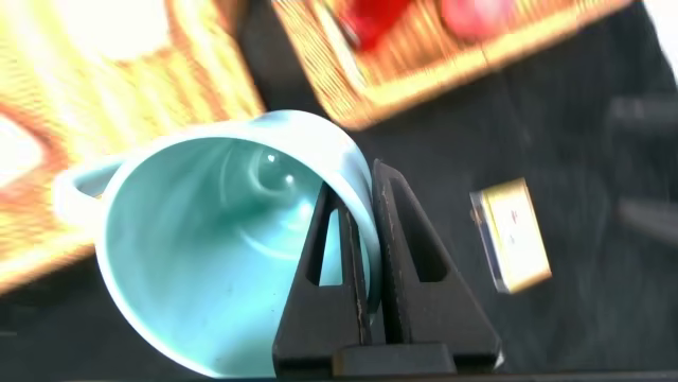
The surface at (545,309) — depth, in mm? 377 millimetres
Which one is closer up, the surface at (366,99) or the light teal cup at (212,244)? the light teal cup at (212,244)
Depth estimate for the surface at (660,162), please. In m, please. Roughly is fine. 0.48 metres
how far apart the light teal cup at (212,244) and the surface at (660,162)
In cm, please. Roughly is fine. 62 centimetres
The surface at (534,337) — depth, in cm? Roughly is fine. 37 centimetres
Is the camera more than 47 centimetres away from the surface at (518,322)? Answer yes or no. no
